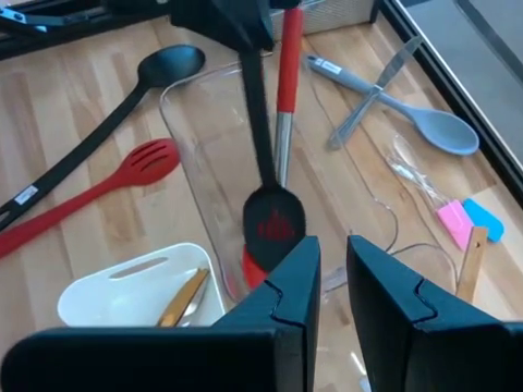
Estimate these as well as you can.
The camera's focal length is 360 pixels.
**Question:** Would the tool's pointing direction hit within 3 cm of the red-handled utensil at (287, 65)? Reply YES or NO.
**Answer:** NO

**Question:** What's the forward offset of the red-handled utensil at (287, 65) from the fingertips along the tool axis? [centimetres]
**Answer:** 27.6

